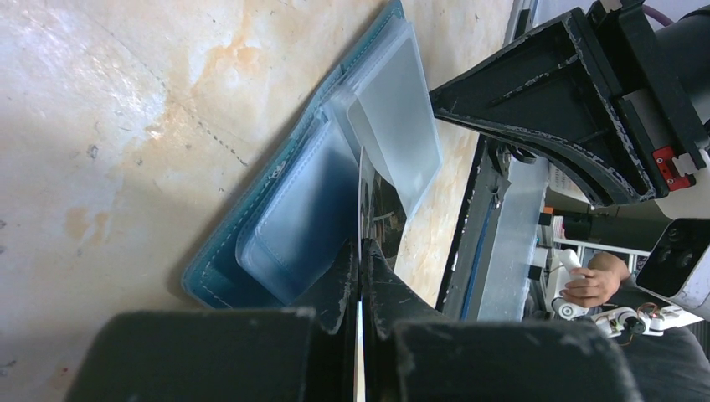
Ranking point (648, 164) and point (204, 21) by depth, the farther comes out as point (648, 164).
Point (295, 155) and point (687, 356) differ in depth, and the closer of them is point (295, 155).
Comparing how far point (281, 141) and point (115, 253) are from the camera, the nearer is point (115, 253).
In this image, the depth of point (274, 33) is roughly 120 mm.
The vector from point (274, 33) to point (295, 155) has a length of 41 mm.
